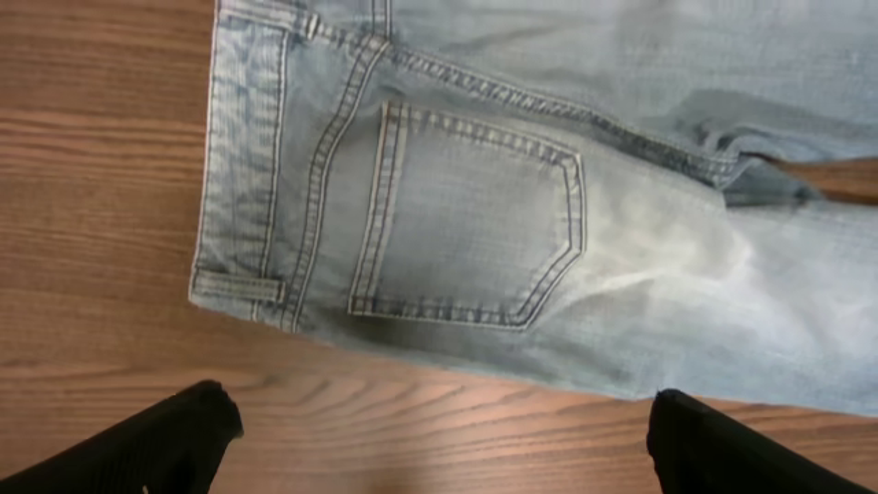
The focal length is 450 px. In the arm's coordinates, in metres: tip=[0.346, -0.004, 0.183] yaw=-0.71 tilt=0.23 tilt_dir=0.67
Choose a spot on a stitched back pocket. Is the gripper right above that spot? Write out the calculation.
Stitched back pocket: at (473, 239)
Where the gripper would land: (426, 234)
Gap right in the image ≈ 0.029 m
Gap up in the image ≈ -0.003 m
Image right, in the arm's axes = (cos(yaw), sin(yaw)) = (cos(-0.71), sin(-0.71)) = (0.758, -0.652)
Image up, in the arm's axes = (-sin(yaw), cos(yaw)) = (0.652, 0.758)
Move = gap right * image right + gap up * image up = 0.029 * (0.758, -0.652) + (-0.003) * (0.652, 0.758) = (0.020, -0.021) m
New position = tip + move = (0.346, -0.004) + (0.020, -0.021) = (0.366, -0.025) m
Length of the move = sqrt(0.020^2 + (-0.021)^2) = 0.029 m
Lined up (within 0.02 m)? 0.029 >= 0.02, so no
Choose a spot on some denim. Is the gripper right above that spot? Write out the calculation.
Denim: at (501, 206)
Where the gripper would land: (426, 234)
Gap right in the image ≈ 0.045 m
Gap up in the image ≈ 0.018 m
Image right, in the arm's axes = (cos(yaw), sin(yaw)) = (cos(-0.71), sin(-0.71)) = (0.758, -0.652)
Image up, in the arm's axes = (-sin(yaw), cos(yaw)) = (0.652, 0.758)
Move = gap right * image right + gap up * image up = 0.045 * (0.758, -0.652) + 0.018 * (0.652, 0.758) = (0.046, -0.016) m
New position = tip + move = (0.346, -0.004) + (0.046, -0.016) = (0.392, -0.020) m
Length of the move = sqrt(0.046^2 + (-0.016)^2) = 0.049 m
Lined up (within 0.02 m)? 0.049 >= 0.02, so no
